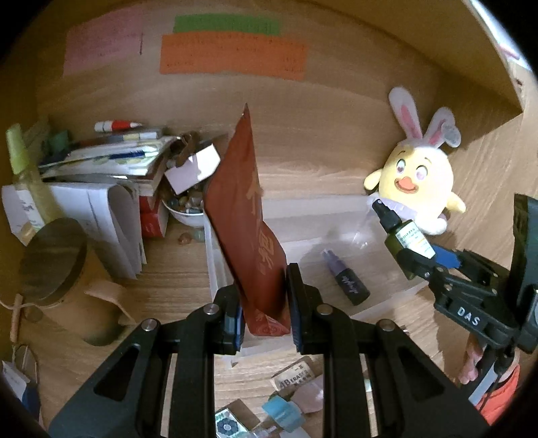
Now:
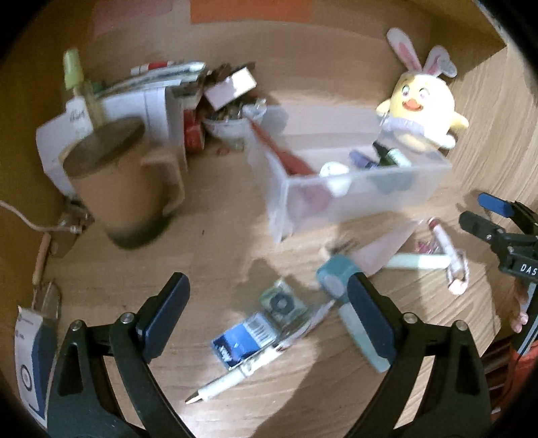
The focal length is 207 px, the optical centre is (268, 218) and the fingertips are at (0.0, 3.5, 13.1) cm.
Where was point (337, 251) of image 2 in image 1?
[286, 385]
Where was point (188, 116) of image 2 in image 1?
[145, 203]
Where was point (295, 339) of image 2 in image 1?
out of view
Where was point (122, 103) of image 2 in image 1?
[69, 197]
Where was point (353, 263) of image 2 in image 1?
[295, 410]
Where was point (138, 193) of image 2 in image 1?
[89, 316]
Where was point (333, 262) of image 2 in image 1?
[277, 406]
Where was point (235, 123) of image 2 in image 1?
[196, 214]
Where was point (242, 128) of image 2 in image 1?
[203, 221]
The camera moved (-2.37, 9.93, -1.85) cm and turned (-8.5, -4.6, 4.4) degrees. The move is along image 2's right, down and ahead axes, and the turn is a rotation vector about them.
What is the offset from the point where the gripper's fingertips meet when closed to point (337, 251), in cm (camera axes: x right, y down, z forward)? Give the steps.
Match in image 1: (286, 385)
Lens distortion: too large to triangulate
Estimated depth ≈ 18.5 cm
Right of the camera ≈ 6.4 cm
Down from the camera ≈ 3.2 cm
From the fingertips = (right, down, depth) - fingertips = (6.4, 3.2, 18.5) - (0.0, 3.5, 13.1) = (6.4, -0.3, 5.4) cm
Between the fingers? no
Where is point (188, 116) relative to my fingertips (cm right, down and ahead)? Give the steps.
Match in image 1: (145, 203)
Lens distortion: too large to triangulate
Estimated depth ≈ 24.3 cm
Right of the camera ≈ -11.0 cm
Down from the camera ≈ -13.8 cm
From the fingertips = (right, down, depth) - fingertips = (-11.0, -13.8, 24.3) - (0.0, 3.5, 13.1) = (-11.0, -17.3, 11.2) cm
Between the fingers? no
